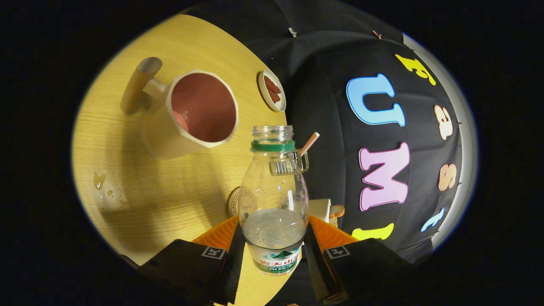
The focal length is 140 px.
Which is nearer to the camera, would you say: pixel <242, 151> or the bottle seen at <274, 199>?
bottle seen at <274, 199>

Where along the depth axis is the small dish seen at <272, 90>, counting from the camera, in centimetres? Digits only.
52.4

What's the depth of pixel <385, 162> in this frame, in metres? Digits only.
0.507

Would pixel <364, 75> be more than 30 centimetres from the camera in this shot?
yes

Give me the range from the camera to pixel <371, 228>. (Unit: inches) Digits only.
21.2

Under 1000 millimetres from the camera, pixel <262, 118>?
yes

